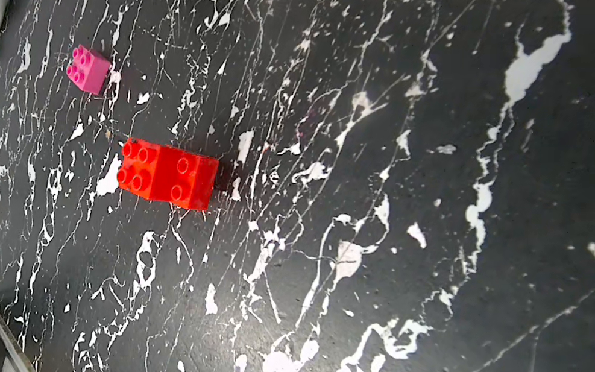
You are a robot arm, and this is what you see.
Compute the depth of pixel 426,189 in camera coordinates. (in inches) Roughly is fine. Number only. 9
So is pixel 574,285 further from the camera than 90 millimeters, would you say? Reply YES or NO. YES
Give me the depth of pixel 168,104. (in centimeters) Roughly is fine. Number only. 31
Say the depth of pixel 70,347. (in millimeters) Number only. 343
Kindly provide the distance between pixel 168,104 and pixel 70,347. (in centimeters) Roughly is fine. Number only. 24
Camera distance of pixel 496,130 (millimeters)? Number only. 213
